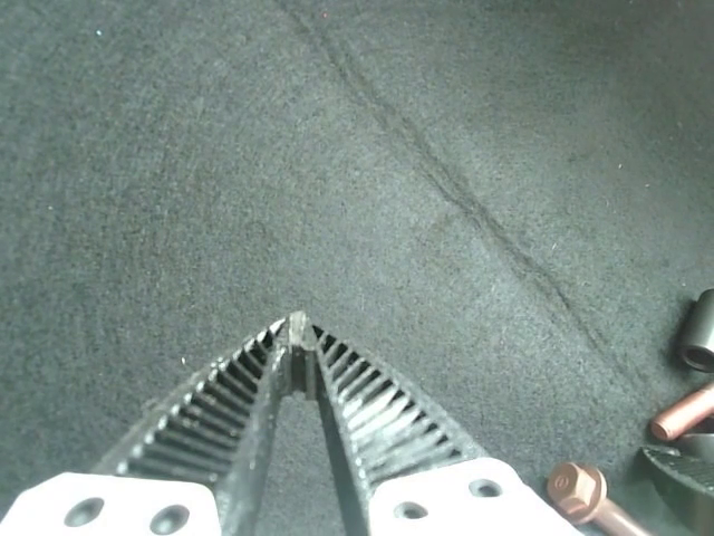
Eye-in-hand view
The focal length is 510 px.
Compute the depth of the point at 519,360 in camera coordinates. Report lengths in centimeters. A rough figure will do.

19 cm.

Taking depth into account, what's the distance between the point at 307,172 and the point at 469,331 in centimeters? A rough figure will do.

8 cm.

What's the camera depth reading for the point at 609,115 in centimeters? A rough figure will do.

25 cm.

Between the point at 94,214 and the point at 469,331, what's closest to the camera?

The point at 94,214.

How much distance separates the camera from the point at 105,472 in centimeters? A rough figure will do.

8 cm.

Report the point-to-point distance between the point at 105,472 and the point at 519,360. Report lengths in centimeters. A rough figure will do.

15 cm.

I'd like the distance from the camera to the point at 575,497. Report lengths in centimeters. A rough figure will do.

16 cm.

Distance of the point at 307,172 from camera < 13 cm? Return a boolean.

False

